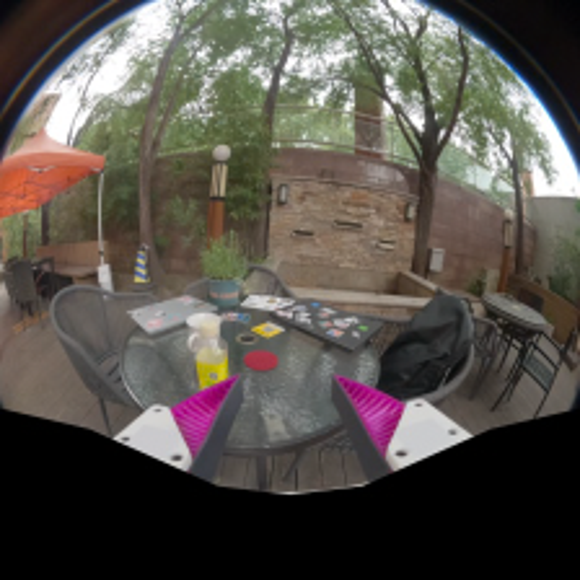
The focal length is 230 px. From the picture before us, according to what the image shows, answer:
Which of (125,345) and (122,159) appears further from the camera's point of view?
(122,159)

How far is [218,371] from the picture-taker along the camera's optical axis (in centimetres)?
37.7

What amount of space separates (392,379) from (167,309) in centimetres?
83.9

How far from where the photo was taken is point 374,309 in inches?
80.20

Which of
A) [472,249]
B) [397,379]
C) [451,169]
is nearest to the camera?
[397,379]

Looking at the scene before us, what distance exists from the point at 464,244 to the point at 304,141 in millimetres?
3704

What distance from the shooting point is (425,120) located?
7.870 feet

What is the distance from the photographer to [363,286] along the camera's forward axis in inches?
148.21

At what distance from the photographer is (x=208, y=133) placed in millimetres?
2689

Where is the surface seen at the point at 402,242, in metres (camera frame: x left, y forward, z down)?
(-1.938, 3.555, -0.813)

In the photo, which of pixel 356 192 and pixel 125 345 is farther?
pixel 356 192

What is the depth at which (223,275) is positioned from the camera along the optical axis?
87.6 centimetres

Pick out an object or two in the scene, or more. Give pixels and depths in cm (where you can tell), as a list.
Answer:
- yellow-green bottle (208, 353): 37.7 cm
- round glass-topped patio table (280, 363)
- round glass table (291, 389)

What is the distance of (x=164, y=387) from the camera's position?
1.320ft

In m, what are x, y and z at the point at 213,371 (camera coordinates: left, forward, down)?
(0.141, 0.375, 0.150)

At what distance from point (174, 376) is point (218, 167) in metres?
2.708

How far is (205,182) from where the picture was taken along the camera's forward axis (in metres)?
2.982

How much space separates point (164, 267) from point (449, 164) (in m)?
5.625
